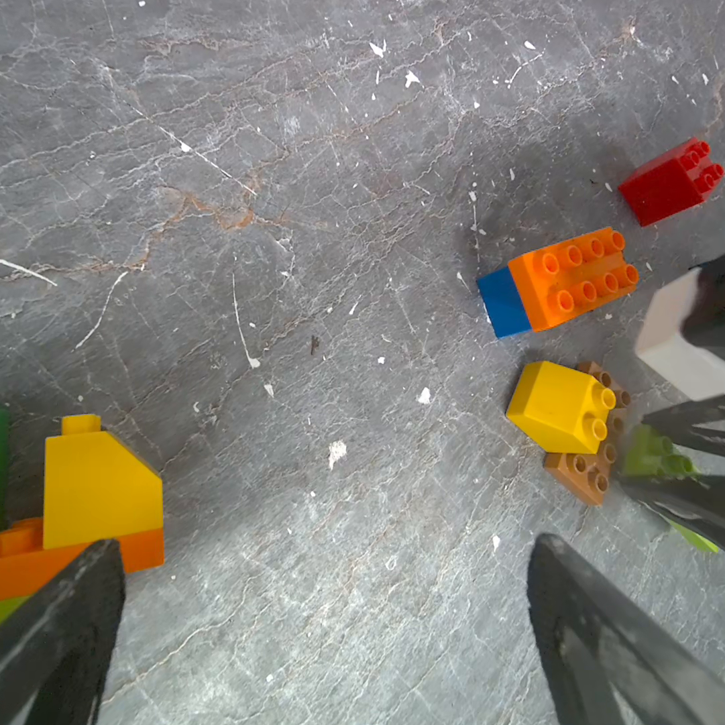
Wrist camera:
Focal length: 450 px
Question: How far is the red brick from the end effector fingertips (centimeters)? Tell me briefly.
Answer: Around 31.0 cm, I'd say.

